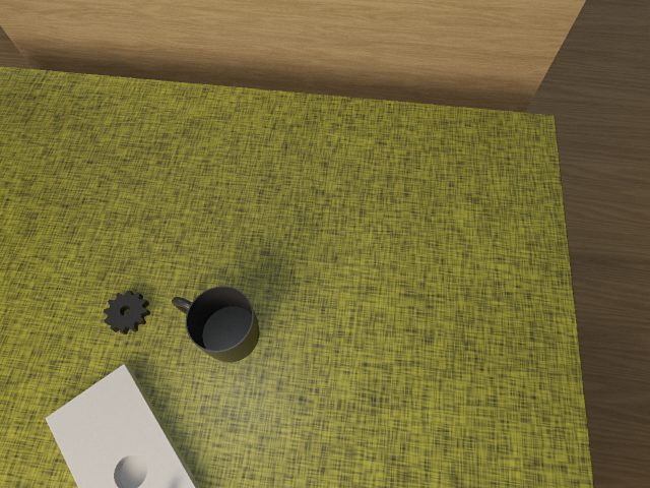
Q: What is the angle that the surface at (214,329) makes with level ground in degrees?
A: 0
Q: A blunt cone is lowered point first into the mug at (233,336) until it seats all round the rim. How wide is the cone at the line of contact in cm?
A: 7.2
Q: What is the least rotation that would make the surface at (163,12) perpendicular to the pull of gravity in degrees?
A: 90
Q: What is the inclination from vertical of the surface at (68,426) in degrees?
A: 90
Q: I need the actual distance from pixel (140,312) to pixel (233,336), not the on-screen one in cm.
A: 12.0
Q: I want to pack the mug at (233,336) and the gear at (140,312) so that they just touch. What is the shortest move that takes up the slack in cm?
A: 4.5
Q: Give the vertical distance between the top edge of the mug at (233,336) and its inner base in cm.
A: 6.2
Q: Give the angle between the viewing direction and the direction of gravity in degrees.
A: 26
